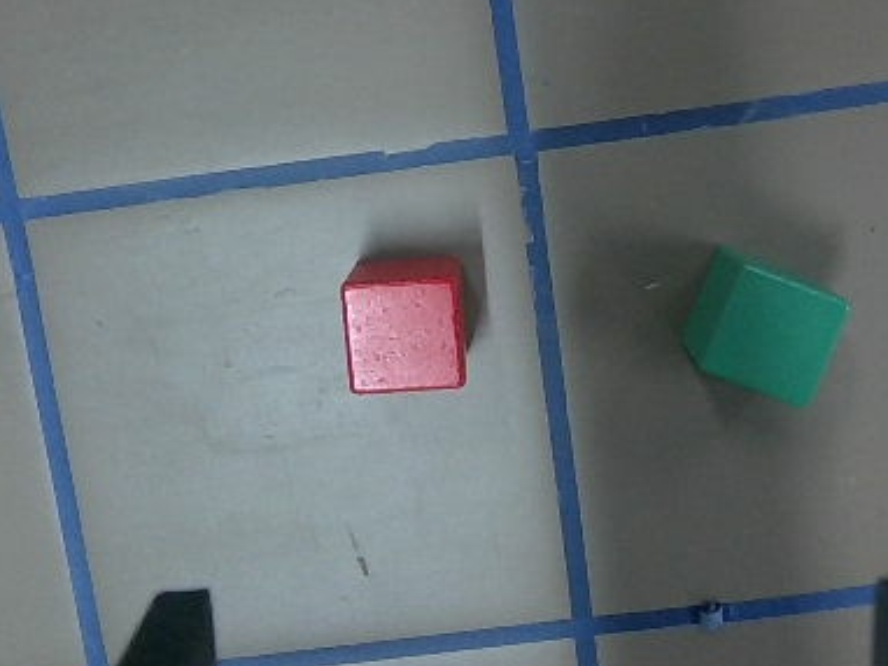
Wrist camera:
If the image were mirrored left-to-right, which side would the red block located at <402, 303> be on relative to the green cube located at <763, 331>, right or left?
Right

To slide the red block located at <402, 303> toward the green cube located at <763, 331>, which way should I push it, left or right, from the camera's view?
Right

